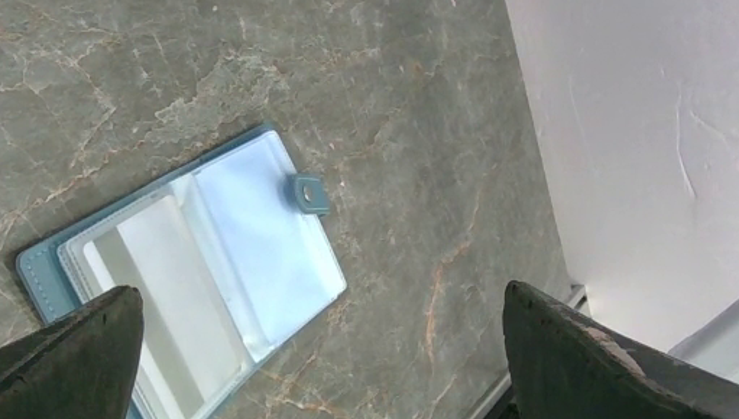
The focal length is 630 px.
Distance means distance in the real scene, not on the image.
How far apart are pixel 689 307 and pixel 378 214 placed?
0.470 m

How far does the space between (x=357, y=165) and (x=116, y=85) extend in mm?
179

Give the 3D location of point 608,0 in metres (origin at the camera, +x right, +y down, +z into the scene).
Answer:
(0.252, -0.222, 0.684)

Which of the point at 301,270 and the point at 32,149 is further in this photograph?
the point at 301,270

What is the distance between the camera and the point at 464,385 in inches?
18.96

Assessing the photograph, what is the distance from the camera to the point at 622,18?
681 millimetres

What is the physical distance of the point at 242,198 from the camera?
0.972 feet

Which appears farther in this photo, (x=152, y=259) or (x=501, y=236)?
(x=501, y=236)

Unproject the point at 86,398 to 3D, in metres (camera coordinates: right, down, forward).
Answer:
(-0.051, 0.034, 0.109)

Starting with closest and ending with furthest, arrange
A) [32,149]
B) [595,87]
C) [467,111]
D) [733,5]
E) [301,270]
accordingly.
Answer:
[32,149] → [301,270] → [467,111] → [733,5] → [595,87]

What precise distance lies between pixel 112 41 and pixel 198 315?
4.94 inches

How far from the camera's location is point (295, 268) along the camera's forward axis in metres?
0.318

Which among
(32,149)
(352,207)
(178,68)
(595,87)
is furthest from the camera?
(595,87)

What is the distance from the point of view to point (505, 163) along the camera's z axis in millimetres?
628

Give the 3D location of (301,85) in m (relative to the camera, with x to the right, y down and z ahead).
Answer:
(-0.041, -0.074, 0.373)

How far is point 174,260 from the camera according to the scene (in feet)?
0.857

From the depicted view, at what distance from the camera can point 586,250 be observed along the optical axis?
755 millimetres

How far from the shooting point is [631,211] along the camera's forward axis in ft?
2.366

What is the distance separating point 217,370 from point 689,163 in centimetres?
58.8

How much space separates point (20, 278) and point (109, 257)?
32 mm

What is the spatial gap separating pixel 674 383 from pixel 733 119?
26.02 inches

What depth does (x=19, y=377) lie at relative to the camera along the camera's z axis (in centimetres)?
8.6

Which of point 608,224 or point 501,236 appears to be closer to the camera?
point 501,236
